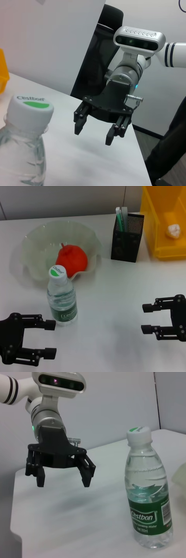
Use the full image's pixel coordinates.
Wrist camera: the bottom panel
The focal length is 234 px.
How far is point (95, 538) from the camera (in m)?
0.402
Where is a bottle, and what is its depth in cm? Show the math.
Pixel: (149, 496)
Endpoints: (136, 427), (157, 548)
Span in the image = sqrt((157 - 136)**2 + (548 - 427)**2) = 123 px
True span ~ 18.1 cm
Depth = focal length * true span / span in the image = 234 * 18.1 / 123 = 34.4 cm
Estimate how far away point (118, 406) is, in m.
0.891
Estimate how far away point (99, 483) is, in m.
0.604
